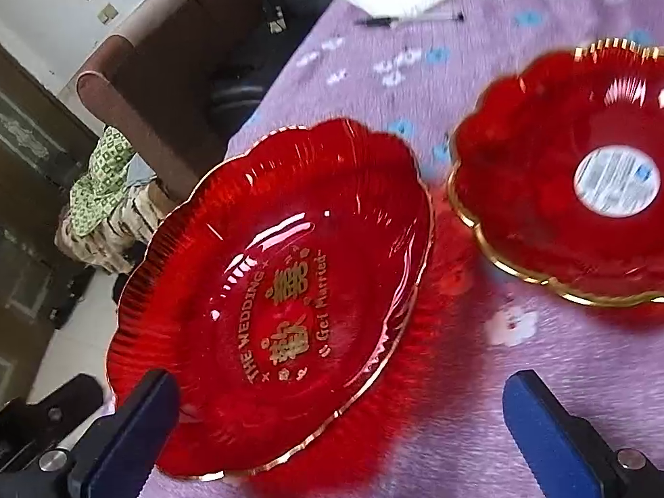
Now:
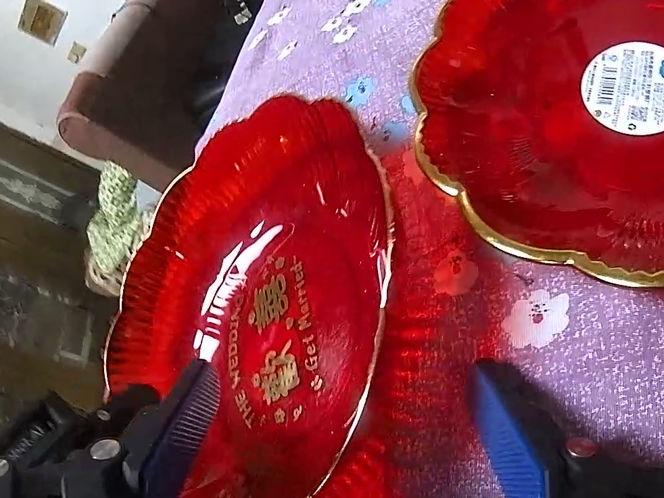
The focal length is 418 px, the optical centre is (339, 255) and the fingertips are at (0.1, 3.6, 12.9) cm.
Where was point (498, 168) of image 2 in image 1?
[505, 215]
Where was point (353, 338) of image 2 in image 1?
[362, 320]
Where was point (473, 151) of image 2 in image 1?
[489, 199]
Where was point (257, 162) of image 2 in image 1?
[306, 166]
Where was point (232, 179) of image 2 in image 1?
[275, 174]
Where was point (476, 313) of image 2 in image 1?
[467, 313]
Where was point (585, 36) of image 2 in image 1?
[589, 134]
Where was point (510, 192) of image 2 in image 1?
[513, 233]
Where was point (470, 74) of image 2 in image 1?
[497, 142]
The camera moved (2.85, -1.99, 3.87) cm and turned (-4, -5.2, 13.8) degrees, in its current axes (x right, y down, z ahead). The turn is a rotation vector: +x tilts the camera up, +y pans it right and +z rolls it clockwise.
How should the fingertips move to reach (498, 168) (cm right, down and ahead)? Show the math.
In image 1: (505, 215)
Lens distortion: small
Corrected for the turn = (505, 215) rotated by (4, 5.2, -13.8) degrees = (534, 138)
Parallax in x = 534 - 498 = 36 px
Pixels from centre = 534 - 339 = 195 px
Depth = (focal length × move right - pixels from centre × move ahead) / parallax = (418 × 2.85 - 195 × 3.87) / 36 = (1191.3 - 754.65) / 36 = 436.65 / 36 = 12.1 cm
Right of the camera ≈ 4.9 cm
Down from the camera ≈ -2.7 cm
Offset = (right, down, depth) - fingertips = (4.9, -2.7, 12.1) - (0.1, 3.6, 12.9) = (4.8, -6.3, -0.8) cm
If I closed now, would that point be between the fingertips? no
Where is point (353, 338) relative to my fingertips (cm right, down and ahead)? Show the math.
In image 1: (362, 320)
Lens distortion: small
Corrected for the turn = (362, 320) rotated by (4, 5.2, -13.8) degrees = (411, 279)
Parallax in y = 279 - 338 = -59 px
Pixels from centre = 279 - 255 = 24 px
Depth = (focal length × move down - pixels from centre × move ahead) / parallax = (418 × (-1.99) - 24 × 3.87) / (-59) = (-831.82 - 92.88) / (-59) = -924.7 / (-59) = 15.7 cm
Right of the camera = (x - centre x) × depth / focal length = (353 - 339) × 15.7 / 418 = 0.5 cm
Down from the camera = (y - centre y) × depth / focal length = (338 - 255) × 15.7 / 418 = 3.1 cm
Offset = (right, down, depth) - fingertips = (0.5, 3.1, 15.7) - (0.1, 3.6, 12.9) = (0.4, -0.5, 2.8) cm
If I closed now, would that point be between the fingertips? no
